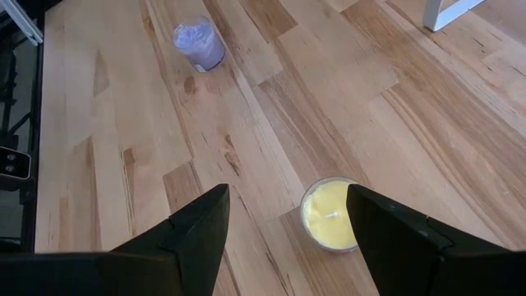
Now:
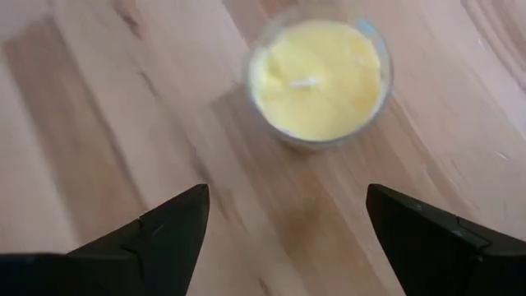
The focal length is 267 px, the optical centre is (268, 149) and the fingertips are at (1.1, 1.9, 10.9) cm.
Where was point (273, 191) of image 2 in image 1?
[316, 278]
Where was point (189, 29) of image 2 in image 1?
[267, 172]
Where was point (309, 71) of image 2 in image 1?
[334, 208]
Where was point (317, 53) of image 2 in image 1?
[338, 198]
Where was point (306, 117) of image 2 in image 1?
[334, 234]
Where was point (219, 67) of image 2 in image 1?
[284, 196]
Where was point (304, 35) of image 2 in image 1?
[330, 188]
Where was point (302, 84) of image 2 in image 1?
[331, 215]
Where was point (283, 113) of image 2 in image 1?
[321, 232]
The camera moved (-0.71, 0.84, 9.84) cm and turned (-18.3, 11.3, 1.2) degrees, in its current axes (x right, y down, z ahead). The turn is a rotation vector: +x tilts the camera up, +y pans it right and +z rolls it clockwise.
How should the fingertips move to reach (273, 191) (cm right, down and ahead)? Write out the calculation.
Match in image 1: (316, 278)
Lens distortion: small, but there's too little parallax to triangulate reliably
Depth ≈ 13.3 cm
Right of the camera = (x - centre x) × depth / focal length = (273 - 268) × 13.3 / 267 = 0.2 cm
Down from the camera = (y - centre y) × depth / focal length = (191 - 149) × 13.3 / 267 = 2.1 cm
Offset = (right, down, depth) - fingertips = (0.2, 2.1, 13.3) - (1.1, 1.9, 10.9) = (-0.9, 0.2, 2.4) cm
Between the fingers? no
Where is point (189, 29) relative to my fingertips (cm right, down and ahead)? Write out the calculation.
Match in image 1: (267, 172)
Lens distortion: small
With the camera's turn undone = (267, 172) rotated by (18.3, -11.3, -1.2) degrees = (212, 85)
Shift in y = 85 - 29 = 56 px
Pixels from centre = 85 - 149 = -64 px
Depth = (focal length × move down - pixels from centre × move ahead) / shift = (267 × 0.84 - (-64) × 9.84) / 56 = (224.28 - (-629.76)) / 56 = 854.04 / 56 = 15.3 cm
Right of the camera = (x - centre x) × depth / focal length = (189 - 268) × 15.3 / 267 = -4.5 cm
Down from the camera = (y - centre y) × depth / focal length = (29 - 149) × 15.3 / 267 = -6.9 cm
Offset = (right, down, depth) - fingertips = (-4.5, -6.9, 15.3) - (1.1, 1.9, 10.9) = (-5.6, -8.8, 4.4) cm
Between the fingers? no
